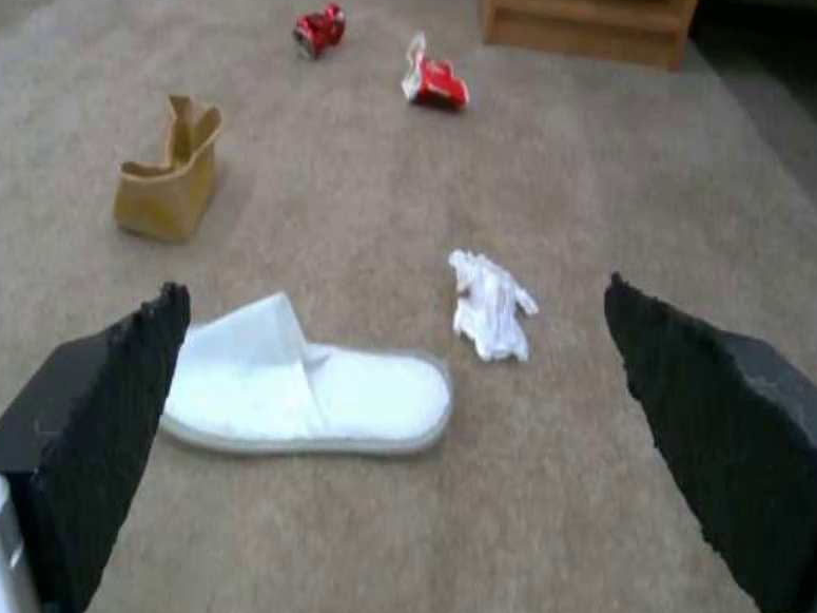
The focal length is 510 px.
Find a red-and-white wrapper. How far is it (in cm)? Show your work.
Location: (433, 80)
Endpoints: (407, 100), (448, 64)
Span in pixels = sqrt((448 - 407)^2 + (100 - 64)^2) = 55 px
Actual span: about 8.9 cm
Depth = focal length * actual span / span in pixels = 510 * 8.9 / 55 = 82.5 cm
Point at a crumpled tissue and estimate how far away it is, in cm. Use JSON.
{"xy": [490, 305], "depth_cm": 53.2}
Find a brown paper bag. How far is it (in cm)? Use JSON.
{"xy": [170, 179], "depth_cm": 54.5}
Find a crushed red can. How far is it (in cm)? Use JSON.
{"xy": [319, 27], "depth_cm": 97.7}
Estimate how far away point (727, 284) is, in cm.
61.6
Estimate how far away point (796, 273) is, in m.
0.635
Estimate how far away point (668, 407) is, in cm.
10.3
